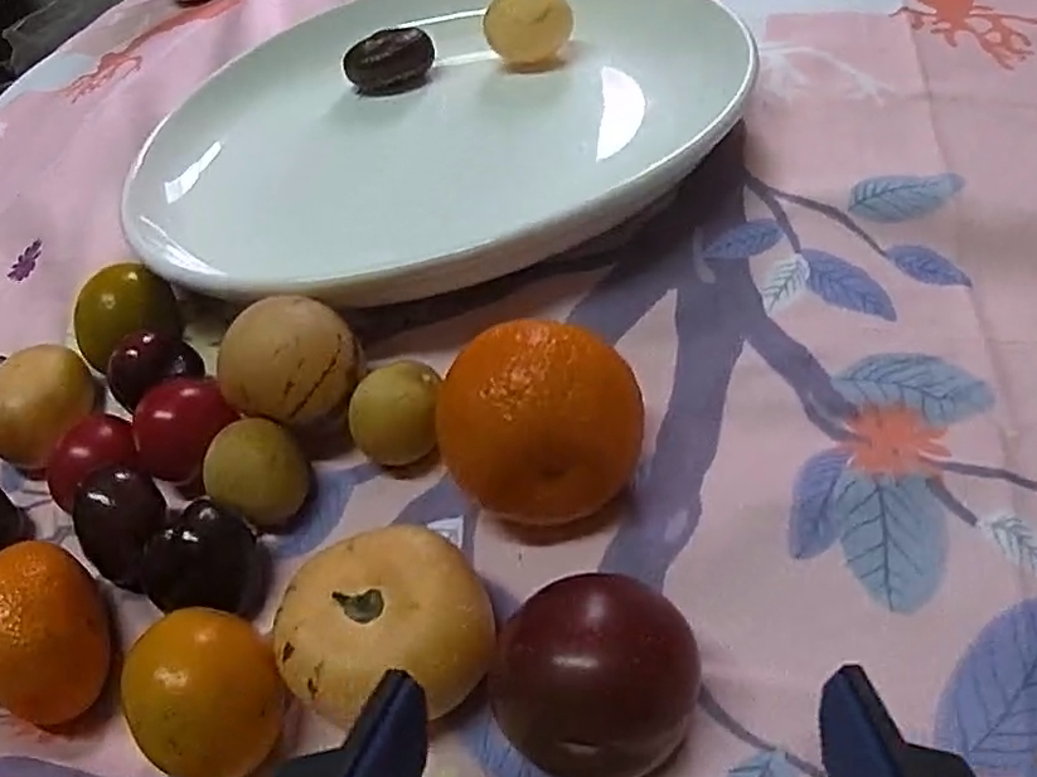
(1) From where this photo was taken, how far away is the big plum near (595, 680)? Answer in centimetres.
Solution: 12.6 cm
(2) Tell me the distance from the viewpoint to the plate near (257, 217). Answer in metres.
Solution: 0.262 m
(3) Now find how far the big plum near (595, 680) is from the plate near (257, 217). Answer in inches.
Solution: 9.3 in
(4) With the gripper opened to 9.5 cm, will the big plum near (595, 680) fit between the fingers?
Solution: yes
